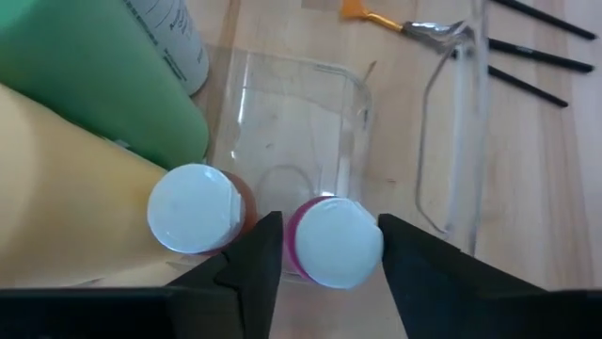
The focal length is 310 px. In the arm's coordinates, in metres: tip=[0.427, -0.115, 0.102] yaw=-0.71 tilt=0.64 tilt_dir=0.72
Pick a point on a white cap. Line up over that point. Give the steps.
White cap: pixel (335, 239)
Going straight down, the gripper lands at: (331, 225)
Error right in the picture: about -0.003 m
Error up in the picture: about -0.006 m
Picture right, in the arm's axes = (cos(yaw), sin(yaw)) = (cos(-0.71), sin(-0.71)) = (0.758, -0.652)
Picture up, in the arm's axes = (-sin(yaw), cos(yaw)) = (0.652, 0.758)
Move = error right * picture right + error up * picture up = -0.003 * (0.758, -0.652) + (-0.006) * (0.652, 0.758) = (-0.006, -0.003) m
Target = tip + move = (0.427, -0.115) + (-0.006, -0.003) = (0.421, -0.118) m
Length of the move = sqrt((-0.006)^2 + (-0.003)^2) = 0.007 m
Already lined up (within 0.02 m)? 0.007 < 0.02, so yes
